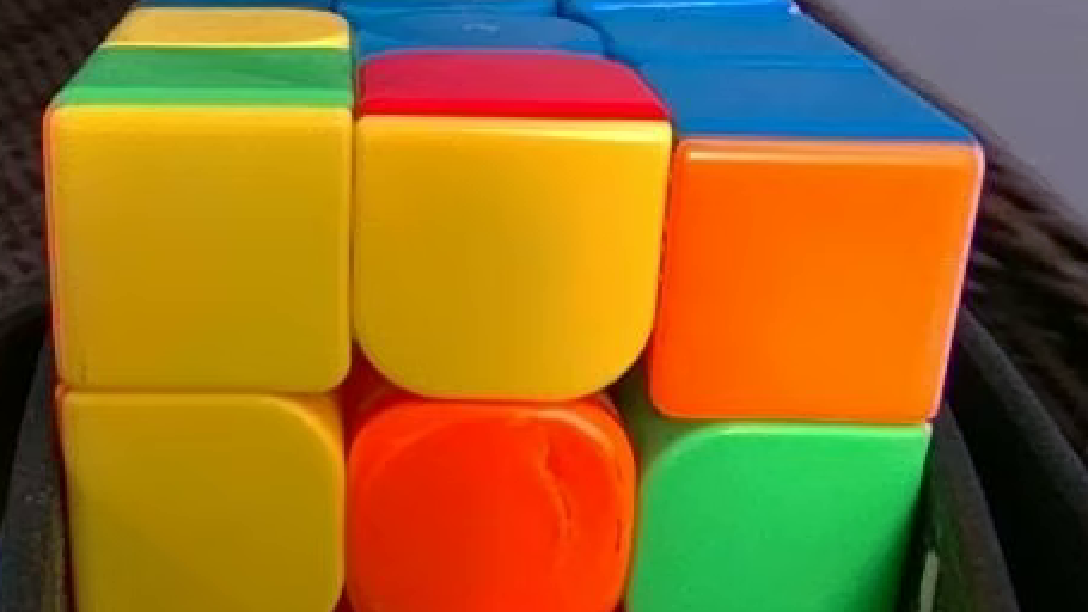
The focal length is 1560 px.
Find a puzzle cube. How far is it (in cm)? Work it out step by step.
Pixel: (505, 135)
Opposite edges: (352, 224), (658, 224)
Apparent size = 658 − 352 = 306 px
Real size ≈ 2.0 cm
Distance from the camera = focal length × real size ÷ apparent size = 1560 × 2.0 ÷ 306 = 10.2 cm
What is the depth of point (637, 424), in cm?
11.0
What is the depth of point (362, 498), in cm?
11.0
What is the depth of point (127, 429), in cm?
10.9
